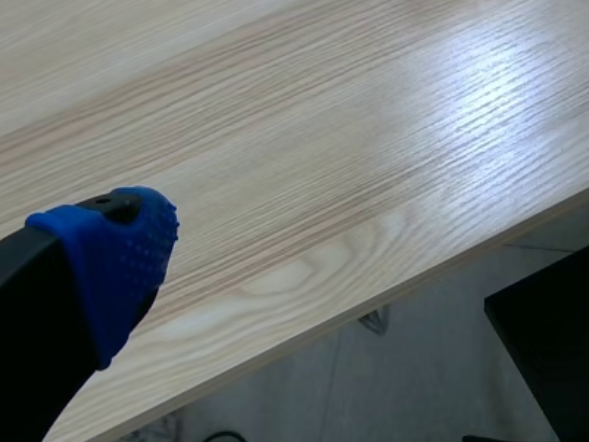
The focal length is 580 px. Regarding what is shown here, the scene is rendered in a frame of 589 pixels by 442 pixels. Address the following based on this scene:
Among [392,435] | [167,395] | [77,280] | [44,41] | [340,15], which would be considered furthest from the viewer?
[392,435]

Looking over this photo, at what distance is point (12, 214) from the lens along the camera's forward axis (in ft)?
1.14

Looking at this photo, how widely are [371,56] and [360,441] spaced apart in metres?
0.75

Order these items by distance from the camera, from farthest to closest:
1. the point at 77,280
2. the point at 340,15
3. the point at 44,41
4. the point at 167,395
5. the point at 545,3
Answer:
the point at 44,41, the point at 340,15, the point at 545,3, the point at 167,395, the point at 77,280

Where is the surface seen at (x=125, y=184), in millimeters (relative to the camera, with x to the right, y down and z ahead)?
(-93, -21, 334)

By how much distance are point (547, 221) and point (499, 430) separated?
2.344 ft

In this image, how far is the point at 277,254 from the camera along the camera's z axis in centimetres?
29.0

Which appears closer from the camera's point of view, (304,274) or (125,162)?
(304,274)

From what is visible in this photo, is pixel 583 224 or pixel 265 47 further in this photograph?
pixel 583 224

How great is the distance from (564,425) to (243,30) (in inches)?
14.63

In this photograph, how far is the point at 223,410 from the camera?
3.329 ft

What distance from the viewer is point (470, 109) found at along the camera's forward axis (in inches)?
11.69

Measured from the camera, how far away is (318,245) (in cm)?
28.6

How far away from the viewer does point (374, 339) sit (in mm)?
990

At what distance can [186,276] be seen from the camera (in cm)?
29.8

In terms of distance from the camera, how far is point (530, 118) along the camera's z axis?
0.28 m

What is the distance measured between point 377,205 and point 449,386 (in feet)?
2.37

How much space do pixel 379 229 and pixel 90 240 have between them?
0.667ft

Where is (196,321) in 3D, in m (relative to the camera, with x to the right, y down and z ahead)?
(-0.046, 0.048, 0.286)

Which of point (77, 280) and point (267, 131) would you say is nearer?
point (77, 280)

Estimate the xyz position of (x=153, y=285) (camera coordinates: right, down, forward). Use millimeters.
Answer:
(-25, 11, 108)

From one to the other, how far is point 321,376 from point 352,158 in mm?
748

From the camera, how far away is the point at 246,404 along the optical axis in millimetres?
1008
